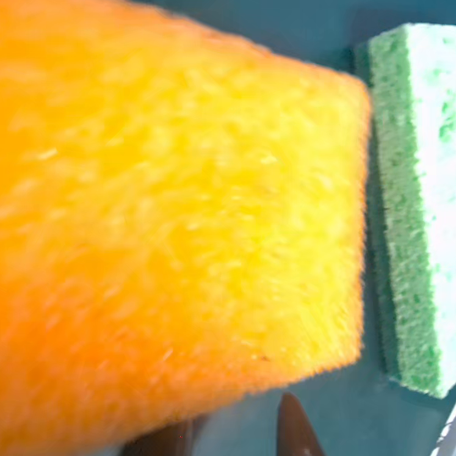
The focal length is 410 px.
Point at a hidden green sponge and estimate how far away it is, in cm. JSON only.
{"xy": [426, 66], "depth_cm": 13.0}
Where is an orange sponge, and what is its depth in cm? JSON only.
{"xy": [19, 238], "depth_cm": 5.8}
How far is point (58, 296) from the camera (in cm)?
6.2
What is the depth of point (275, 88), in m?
0.087
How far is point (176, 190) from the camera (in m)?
0.072
